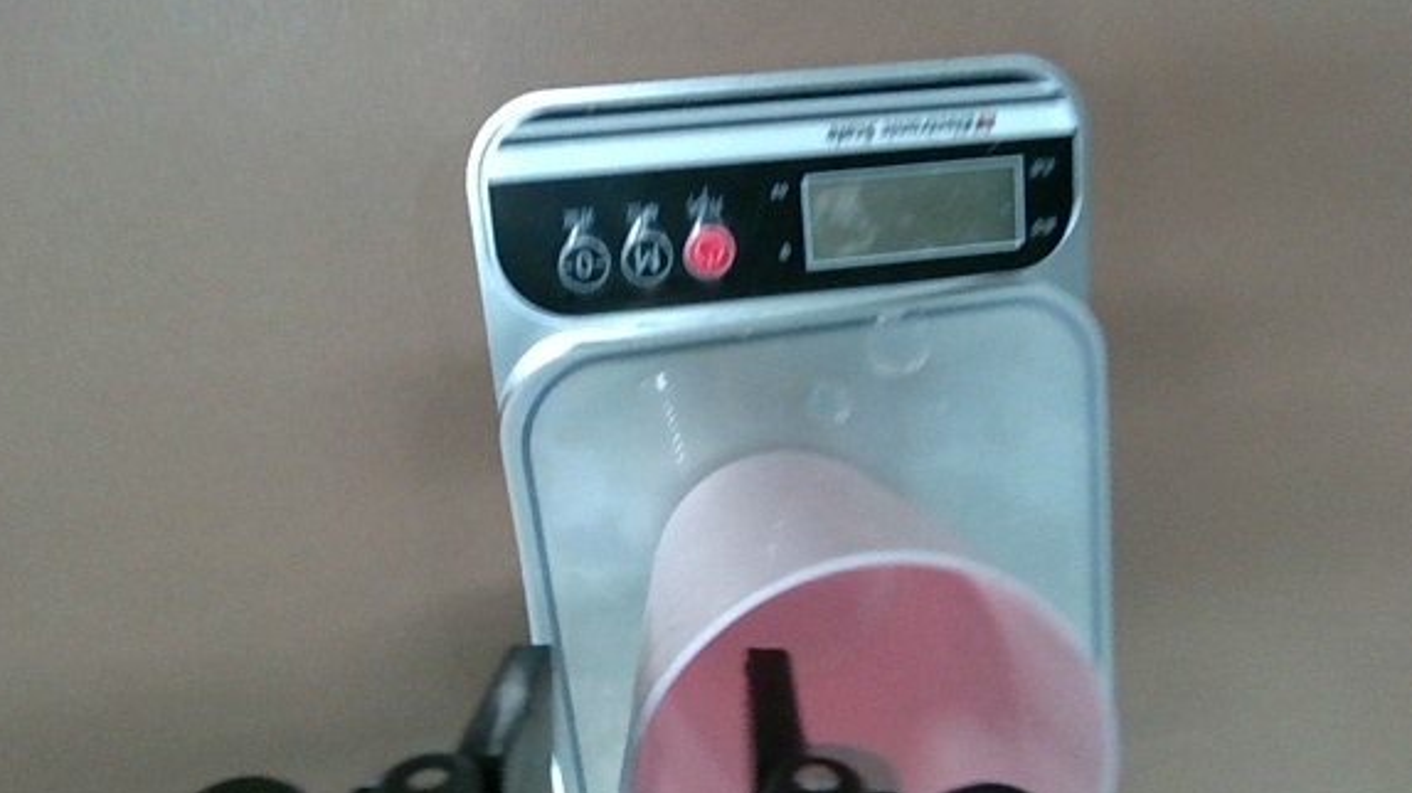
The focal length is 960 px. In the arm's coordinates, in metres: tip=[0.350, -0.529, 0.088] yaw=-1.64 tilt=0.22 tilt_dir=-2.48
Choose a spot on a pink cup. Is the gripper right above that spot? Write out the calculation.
Pink cup: at (942, 680)
Spot straight below the gripper: (647, 706)
Offset right in the picture ~ 0.062 m
Offset up in the picture ~ -0.016 m (as if seen from straight overhead; perspective puts the point's pixel above the landing spot)
Picture right, in the arm's axes = (cos(yaw), sin(yaw)) = (cos(-1.64), sin(-1.64)) = (-0.069, -0.998)
Picture up, in the arm's axes = (-sin(yaw), cos(yaw)) = (0.998, -0.069)
Move = offset right * picture right + offset up * picture up = 0.062 * (-0.069, -0.998) + (-0.016) * (0.998, -0.069) = (-0.020, -0.061) m
Goal = tip + move = (0.350, -0.529) + (-0.020, -0.061) = (0.330, -0.590) m
Distance to move = sqrt((-0.020)**2 + (-0.061)**2) = 0.064 m
Lined up (within 0.02 m)? 0.064 >= 0.02, so no
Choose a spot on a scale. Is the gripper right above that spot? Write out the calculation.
Scale: at (829, 262)
Spot straight below the gripper: (647, 706)
Offset right in the picture ~ 0.050 m
Offset up in the picture ~ 0.065 m
Picture right, in the arm's axes = (cos(yaw), sin(yaw)) = (cos(-1.64), sin(-1.64)) = (-0.069, -0.998)
Picture up, in the arm's axes = (-sin(yaw), cos(yaw)) = (0.998, -0.069)
Move = offset right * picture right + offset up * picture up = 0.050 * (-0.069, -0.998) + 0.065 * (0.998, -0.069) = (0.061, -0.054) m
Goal = tip + move = (0.350, -0.529) + (0.061, -0.054) = (0.411, -0.583) m
Distance to move = sqrt(0.061**2 + (-0.054)**2) = 0.081 m
Lined up (within 0.02 m)? 0.081 >= 0.02, so no
